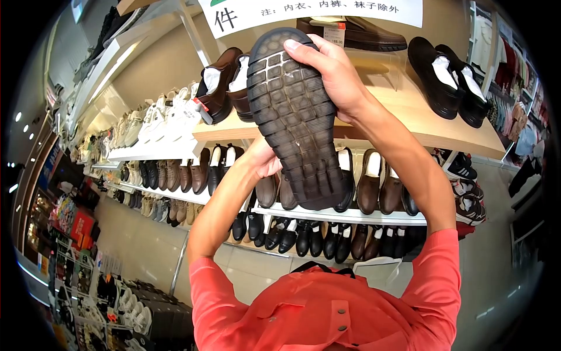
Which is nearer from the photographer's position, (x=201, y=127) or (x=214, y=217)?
(x=214, y=217)

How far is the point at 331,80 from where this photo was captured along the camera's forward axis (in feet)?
0.495

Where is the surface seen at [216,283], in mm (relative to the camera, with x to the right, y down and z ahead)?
(-111, 175, 254)

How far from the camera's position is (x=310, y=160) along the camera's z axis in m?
0.231

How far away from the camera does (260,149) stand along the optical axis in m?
0.268

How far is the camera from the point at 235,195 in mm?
301

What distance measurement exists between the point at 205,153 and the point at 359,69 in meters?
0.879

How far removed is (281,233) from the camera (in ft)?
4.115

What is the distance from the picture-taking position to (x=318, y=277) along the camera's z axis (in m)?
0.398

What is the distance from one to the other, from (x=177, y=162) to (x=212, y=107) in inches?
29.97

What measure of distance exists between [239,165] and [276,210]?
20.57 inches

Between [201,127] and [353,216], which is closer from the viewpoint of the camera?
[201,127]

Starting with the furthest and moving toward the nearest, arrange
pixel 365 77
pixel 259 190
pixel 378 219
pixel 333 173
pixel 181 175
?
pixel 181 175
pixel 259 190
pixel 378 219
pixel 365 77
pixel 333 173

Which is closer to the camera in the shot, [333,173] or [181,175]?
[333,173]

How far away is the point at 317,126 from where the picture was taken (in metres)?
0.206

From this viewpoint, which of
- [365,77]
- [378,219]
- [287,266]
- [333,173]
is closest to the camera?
[333,173]

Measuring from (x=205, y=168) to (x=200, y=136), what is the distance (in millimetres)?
569

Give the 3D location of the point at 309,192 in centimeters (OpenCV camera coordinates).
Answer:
(4.0, 1.7, 26.0)

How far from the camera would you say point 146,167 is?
1019 mm

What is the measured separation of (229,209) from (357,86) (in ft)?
0.895

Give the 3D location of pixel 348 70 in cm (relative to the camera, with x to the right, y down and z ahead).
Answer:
(6.8, -11.1, 14.8)

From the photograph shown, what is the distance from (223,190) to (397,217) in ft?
2.339

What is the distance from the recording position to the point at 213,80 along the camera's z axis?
38.8 centimetres
